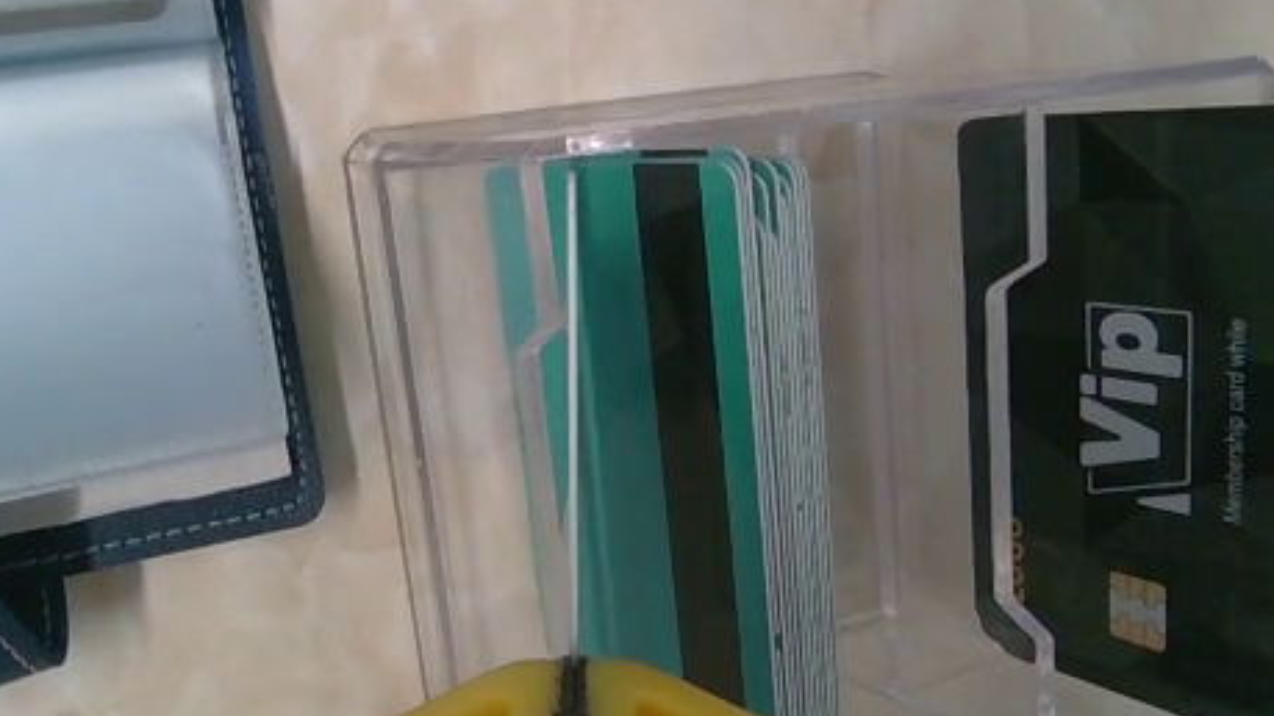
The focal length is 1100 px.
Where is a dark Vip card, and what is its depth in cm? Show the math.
Location: (1169, 278)
Opposite edges: (1165, 111), (1179, 711)
Apparent size = sqrt((1179 - 1165)^2 + (711 - 111)^2) = 600 px
Real size ≈ 8.8 cm
Distance from the camera = focal length * real size / apparent size = 1100 * 8.8 / 600 = 16.1 cm
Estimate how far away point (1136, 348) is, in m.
0.154
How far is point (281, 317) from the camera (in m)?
0.167
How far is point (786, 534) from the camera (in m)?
0.141
